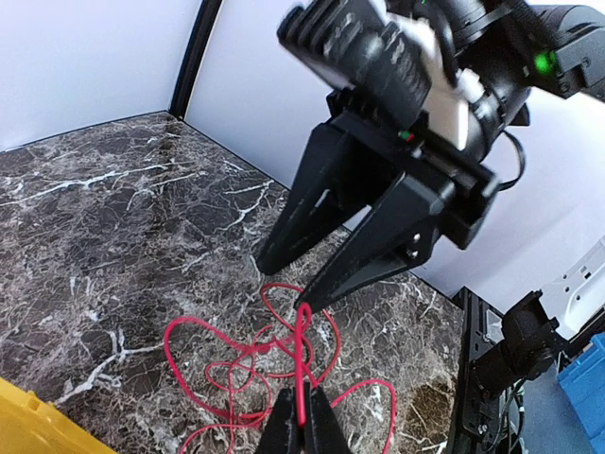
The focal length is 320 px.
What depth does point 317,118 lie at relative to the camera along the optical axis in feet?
1.88

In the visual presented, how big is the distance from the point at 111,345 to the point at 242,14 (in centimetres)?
61.8

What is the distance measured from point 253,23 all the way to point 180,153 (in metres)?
0.30

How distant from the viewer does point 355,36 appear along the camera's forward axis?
75 mm

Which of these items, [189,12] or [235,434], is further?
[189,12]

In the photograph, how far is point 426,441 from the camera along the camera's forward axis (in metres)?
0.28

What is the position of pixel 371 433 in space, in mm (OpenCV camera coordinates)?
(76, 204, 272)

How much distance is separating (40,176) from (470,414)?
2.099 feet

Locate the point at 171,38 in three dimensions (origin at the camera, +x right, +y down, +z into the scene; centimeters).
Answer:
(-25.0, -38.5, 54.9)

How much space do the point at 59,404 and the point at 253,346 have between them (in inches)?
7.56

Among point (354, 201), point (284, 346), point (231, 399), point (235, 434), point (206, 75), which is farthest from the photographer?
point (206, 75)

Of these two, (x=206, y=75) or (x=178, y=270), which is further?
(x=206, y=75)

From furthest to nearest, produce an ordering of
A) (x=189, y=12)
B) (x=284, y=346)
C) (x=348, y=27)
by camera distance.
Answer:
(x=189, y=12) > (x=284, y=346) > (x=348, y=27)

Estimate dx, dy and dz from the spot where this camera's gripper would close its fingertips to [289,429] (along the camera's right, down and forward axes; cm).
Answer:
(-0.4, -0.5, -2.4)

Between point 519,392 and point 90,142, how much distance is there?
0.77 metres

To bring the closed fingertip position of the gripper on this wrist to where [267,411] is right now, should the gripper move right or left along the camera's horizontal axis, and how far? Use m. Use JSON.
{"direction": "left", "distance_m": 0.026}

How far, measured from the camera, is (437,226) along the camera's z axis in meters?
0.14

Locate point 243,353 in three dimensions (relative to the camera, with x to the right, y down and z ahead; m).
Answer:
(-0.050, 0.121, 0.296)

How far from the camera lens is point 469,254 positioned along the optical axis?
1.760 ft

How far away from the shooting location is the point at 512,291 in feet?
1.72

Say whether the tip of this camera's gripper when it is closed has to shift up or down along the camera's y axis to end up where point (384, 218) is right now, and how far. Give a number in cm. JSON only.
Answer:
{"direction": "up", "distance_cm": 5.8}

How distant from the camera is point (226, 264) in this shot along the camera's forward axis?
1.235ft

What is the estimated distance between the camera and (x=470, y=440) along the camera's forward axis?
293 mm

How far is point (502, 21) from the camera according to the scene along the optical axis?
13.6 centimetres

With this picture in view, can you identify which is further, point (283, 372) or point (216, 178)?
point (216, 178)

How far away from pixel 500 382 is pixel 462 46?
393 millimetres

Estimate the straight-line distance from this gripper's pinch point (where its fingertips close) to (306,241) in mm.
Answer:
95
